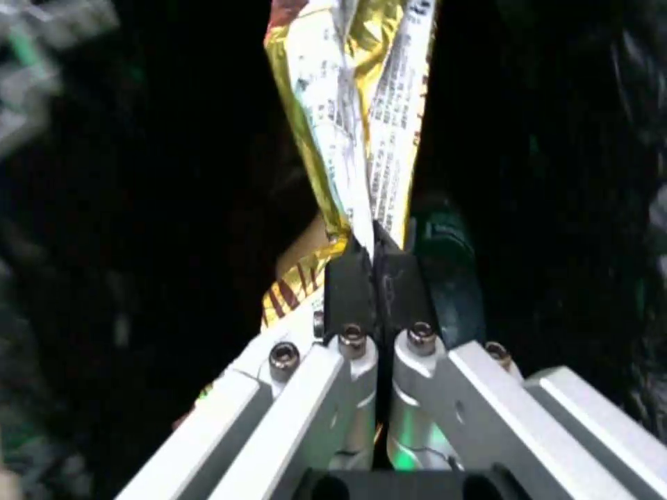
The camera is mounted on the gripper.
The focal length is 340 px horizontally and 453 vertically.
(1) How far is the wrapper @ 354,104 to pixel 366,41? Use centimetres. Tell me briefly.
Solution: About 2.5cm, straight-line.
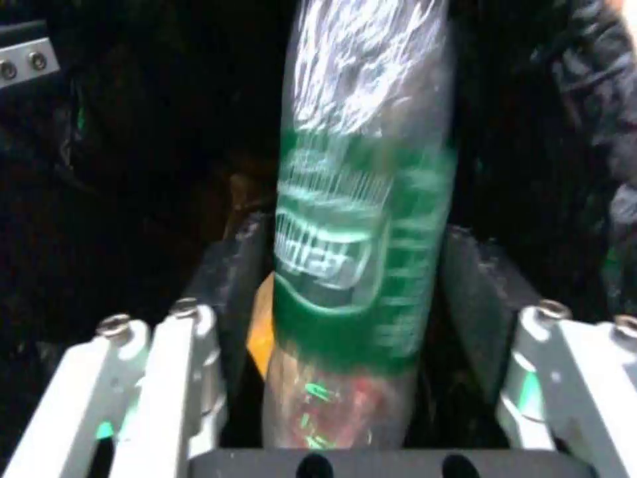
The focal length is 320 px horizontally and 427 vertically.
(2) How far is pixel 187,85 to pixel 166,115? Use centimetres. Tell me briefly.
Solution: About 1.8cm, straight-line.
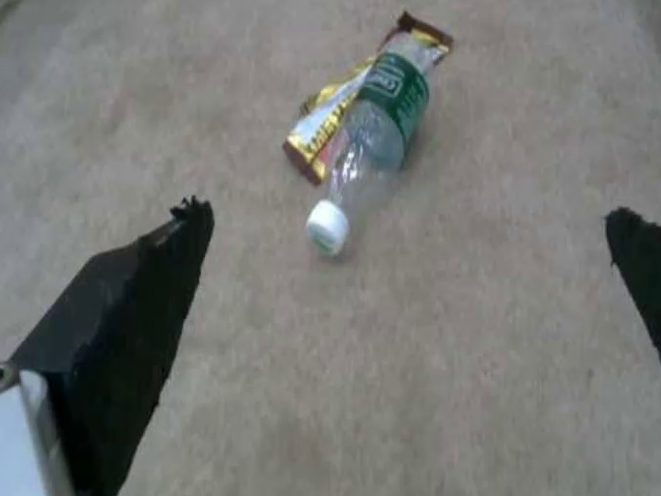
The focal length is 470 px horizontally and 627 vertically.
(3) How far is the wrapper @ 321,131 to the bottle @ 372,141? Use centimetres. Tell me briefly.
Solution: About 8.1cm, straight-line.
